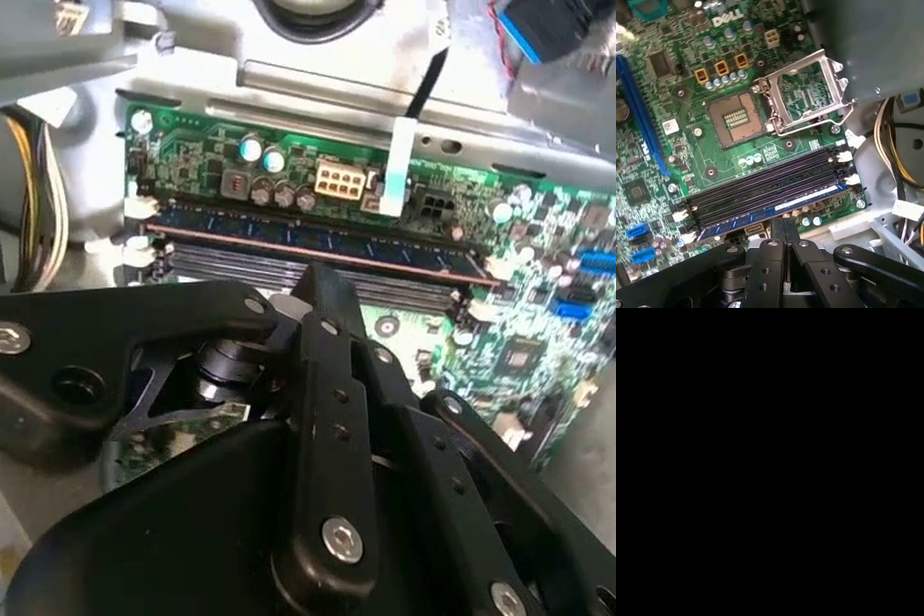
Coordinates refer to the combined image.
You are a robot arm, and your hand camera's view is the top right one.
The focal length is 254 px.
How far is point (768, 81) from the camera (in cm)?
21.8
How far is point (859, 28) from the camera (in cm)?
15.3
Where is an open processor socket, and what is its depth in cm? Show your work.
Position in the image: (733, 119)
Endpoints: (727, 98), (743, 141)
Apparent span = √((743 - 727)² + (141 - 98)²) = 46 px
Physical span ≈ 4.1 cm
Distance from the camera = focal length × physical span / apparent span = 254 × 4.1 / 46 = 22.6 cm
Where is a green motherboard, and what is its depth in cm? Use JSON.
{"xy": [687, 128], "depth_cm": 22.8}
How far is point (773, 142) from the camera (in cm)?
22.7
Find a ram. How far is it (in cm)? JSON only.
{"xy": [780, 204], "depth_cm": 21.7}
